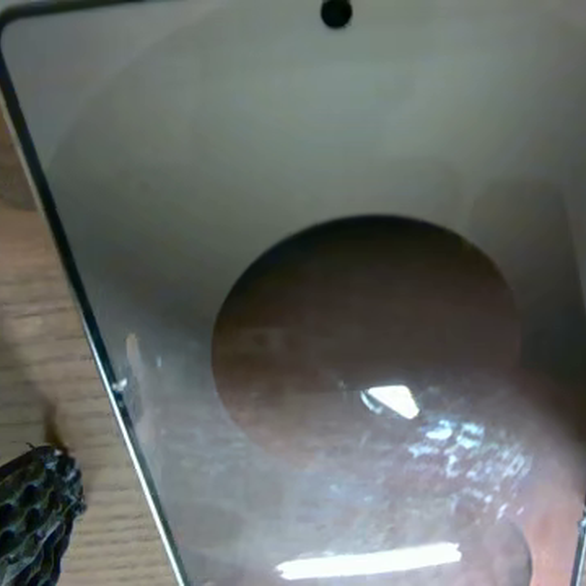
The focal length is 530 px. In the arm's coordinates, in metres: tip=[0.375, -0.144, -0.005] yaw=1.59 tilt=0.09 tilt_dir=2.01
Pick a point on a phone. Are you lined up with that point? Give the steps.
Phone: pixel (341, 176)
Where the gripper would land: (315, 473)
Offset right in the image: about 0.003 m
Offset up in the image: about 0.054 m
Image right, in the arm's axes = (cos(yaw), sin(yaw)) = (cos(1.59), sin(1.59)) = (-0.019, 1.000)
Image up, in the arm's axes = (-sin(yaw), cos(yaw)) = (-1.000, -0.019)
Move = offset right * image right + offset up * image up = 0.003 * (-0.019, 1.000) + 0.054 * (-1.000, -0.019) = (-0.054, 0.002) m
Target = tip + move = (0.375, -0.144) + (-0.054, 0.002) = (0.321, -0.142) m
Distance to move = sqrt((-0.054)^2 + 0.002^2) = 0.054 m
Lined up (within 0.02 m)? 0.054 >= 0.02, so no
